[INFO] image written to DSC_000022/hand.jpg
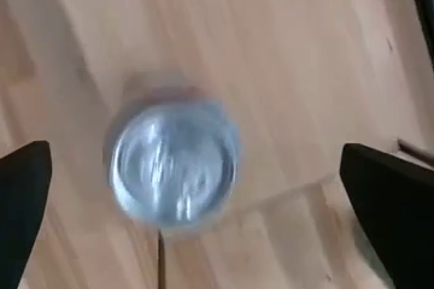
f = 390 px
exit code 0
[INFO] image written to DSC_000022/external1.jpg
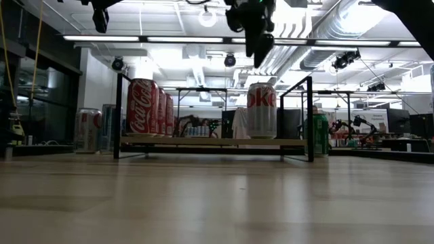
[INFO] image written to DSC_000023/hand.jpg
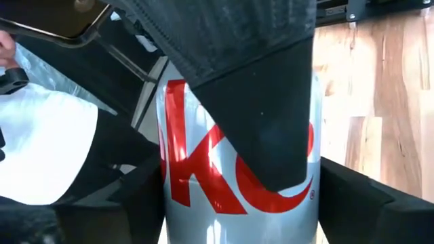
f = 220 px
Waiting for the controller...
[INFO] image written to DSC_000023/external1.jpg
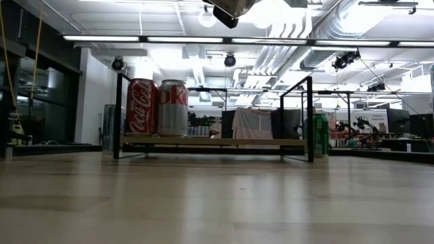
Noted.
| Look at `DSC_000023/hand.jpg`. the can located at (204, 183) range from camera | 2.8 in |
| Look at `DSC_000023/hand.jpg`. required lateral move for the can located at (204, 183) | left |
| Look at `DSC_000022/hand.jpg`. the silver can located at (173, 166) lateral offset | left by 0.3 in |
